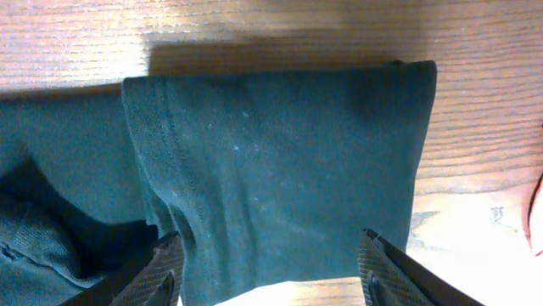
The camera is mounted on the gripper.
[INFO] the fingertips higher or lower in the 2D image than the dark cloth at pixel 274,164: lower
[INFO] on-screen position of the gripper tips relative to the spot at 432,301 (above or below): above
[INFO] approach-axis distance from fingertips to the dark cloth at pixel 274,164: 58 mm
